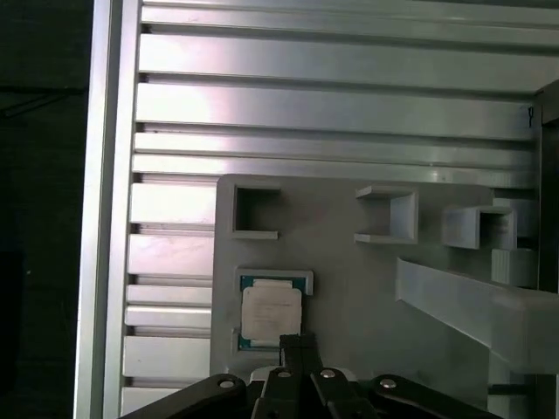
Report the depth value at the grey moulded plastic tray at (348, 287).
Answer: around 0.267 m
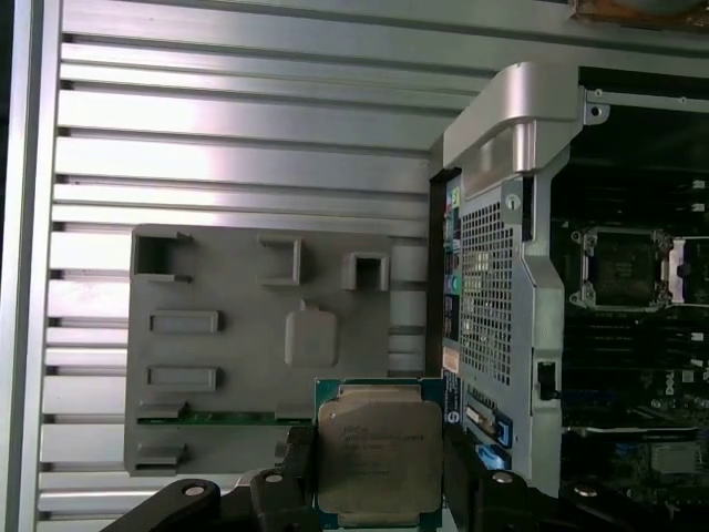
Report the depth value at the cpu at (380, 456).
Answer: around 0.149 m
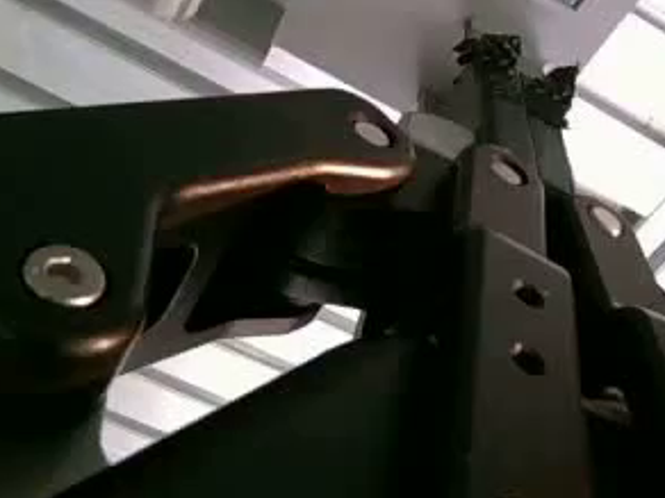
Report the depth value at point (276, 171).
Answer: around 0.101 m
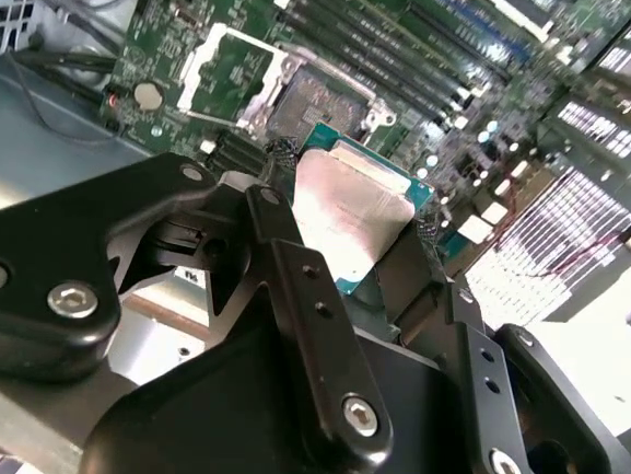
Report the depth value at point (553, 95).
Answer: around 0.312 m
